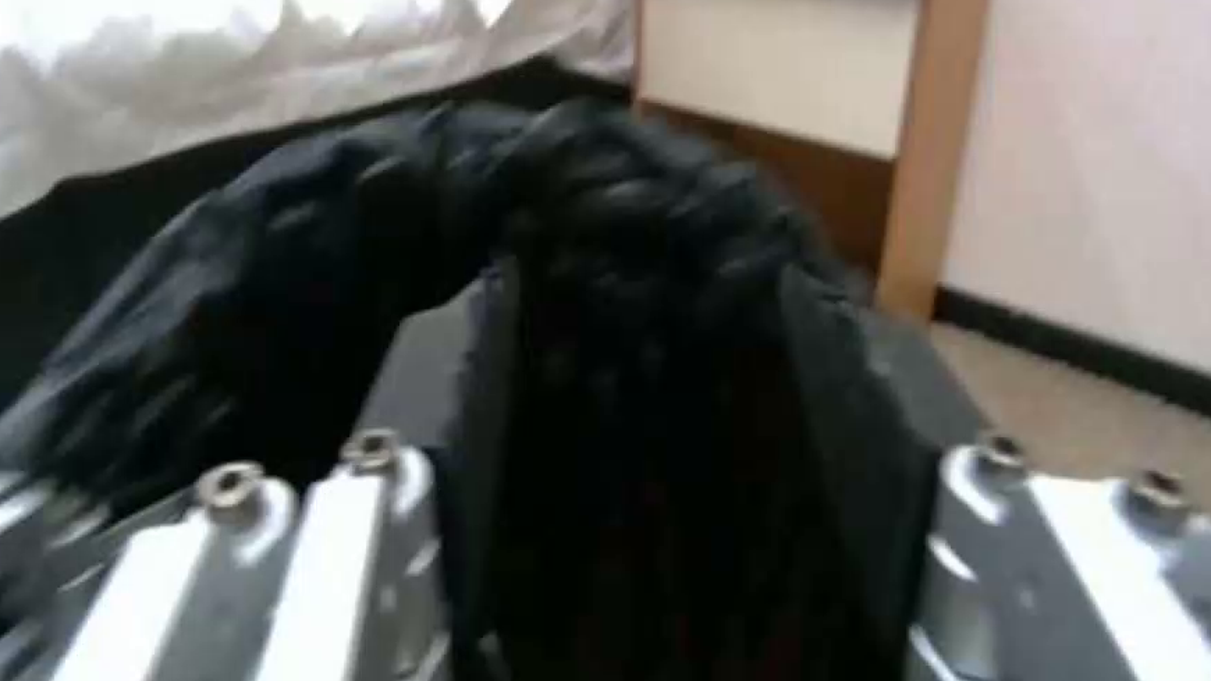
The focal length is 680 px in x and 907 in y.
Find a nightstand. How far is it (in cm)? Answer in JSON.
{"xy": [824, 61], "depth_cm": 82.3}
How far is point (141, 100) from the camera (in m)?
0.54
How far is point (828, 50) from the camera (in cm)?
81.6
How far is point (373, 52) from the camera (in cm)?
70.3
